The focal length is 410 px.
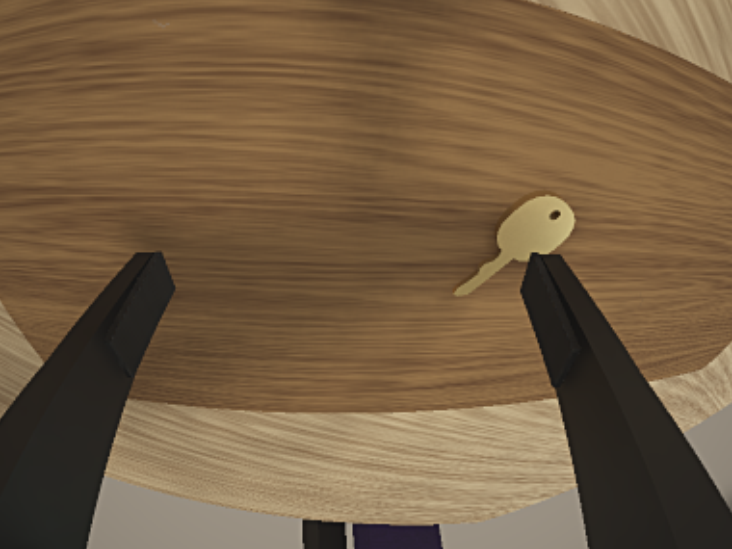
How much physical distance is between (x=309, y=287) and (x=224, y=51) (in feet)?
0.271

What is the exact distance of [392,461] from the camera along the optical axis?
29.6 centimetres

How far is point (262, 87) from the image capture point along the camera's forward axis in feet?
0.291

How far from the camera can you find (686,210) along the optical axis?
0.127m

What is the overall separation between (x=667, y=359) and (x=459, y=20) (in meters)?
0.261

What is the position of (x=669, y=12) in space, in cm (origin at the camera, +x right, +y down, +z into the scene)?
(8.5, -7.1, 7.5)

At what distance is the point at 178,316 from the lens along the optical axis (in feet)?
0.487

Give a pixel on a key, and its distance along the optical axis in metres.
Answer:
[524, 234], 0.125 metres

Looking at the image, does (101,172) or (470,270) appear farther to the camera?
(470,270)

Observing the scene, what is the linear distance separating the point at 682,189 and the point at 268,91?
0.145 metres

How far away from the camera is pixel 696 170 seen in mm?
113

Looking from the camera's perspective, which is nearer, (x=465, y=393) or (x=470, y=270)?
(x=470, y=270)

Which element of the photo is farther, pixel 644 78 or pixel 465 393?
pixel 465 393

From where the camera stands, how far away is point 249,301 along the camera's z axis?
144mm

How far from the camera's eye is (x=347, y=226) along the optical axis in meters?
0.122

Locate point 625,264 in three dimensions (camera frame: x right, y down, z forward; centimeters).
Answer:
(10.6, -0.2, 14.6)

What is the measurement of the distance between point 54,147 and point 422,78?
0.105 metres

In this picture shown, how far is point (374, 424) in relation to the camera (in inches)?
9.37
